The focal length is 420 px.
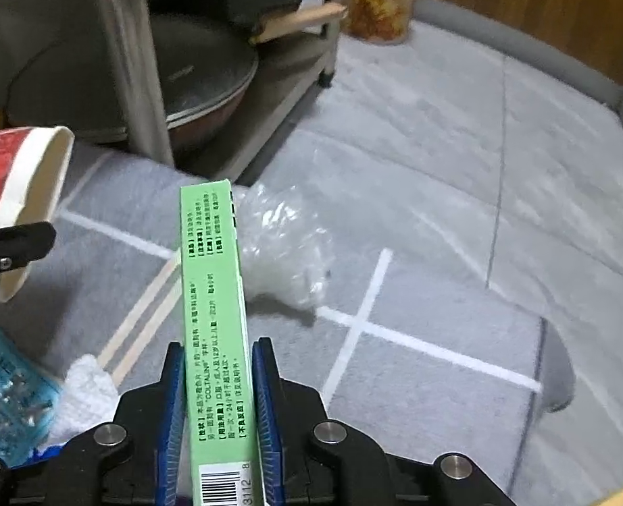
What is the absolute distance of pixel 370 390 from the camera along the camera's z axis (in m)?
0.241

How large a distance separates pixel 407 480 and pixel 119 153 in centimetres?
34.7

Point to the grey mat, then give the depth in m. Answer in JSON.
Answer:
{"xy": [423, 381], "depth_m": 0.246}

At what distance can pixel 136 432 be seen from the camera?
0.076m

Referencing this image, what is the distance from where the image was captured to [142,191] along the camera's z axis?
0.310m

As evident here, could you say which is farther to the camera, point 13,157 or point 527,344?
point 527,344

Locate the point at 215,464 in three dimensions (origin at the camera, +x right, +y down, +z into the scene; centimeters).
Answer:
(-2.2, 5.4, 9.4)

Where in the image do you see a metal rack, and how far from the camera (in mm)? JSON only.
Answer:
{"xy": [119, 10], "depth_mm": 230}

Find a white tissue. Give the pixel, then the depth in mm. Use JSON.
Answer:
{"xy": [86, 388], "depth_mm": 183}

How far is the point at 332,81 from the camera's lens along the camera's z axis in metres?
0.868

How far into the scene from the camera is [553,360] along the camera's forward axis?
1.000 feet

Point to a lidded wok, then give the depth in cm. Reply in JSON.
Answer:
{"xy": [204, 69], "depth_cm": 43.7}

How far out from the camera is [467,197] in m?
0.696

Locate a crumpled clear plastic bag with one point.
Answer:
[282, 247]

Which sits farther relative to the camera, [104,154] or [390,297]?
[104,154]

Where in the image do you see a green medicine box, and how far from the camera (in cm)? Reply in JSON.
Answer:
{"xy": [218, 347], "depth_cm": 11.2}

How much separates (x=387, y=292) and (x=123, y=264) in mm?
184

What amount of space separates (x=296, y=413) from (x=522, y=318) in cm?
24.8

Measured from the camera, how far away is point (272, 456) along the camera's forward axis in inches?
2.95

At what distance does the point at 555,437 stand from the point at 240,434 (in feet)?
1.801

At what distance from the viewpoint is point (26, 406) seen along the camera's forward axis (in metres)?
0.190

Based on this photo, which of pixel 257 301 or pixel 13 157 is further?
pixel 257 301

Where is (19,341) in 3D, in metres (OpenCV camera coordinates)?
(-0.192, 0.061, 0.223)
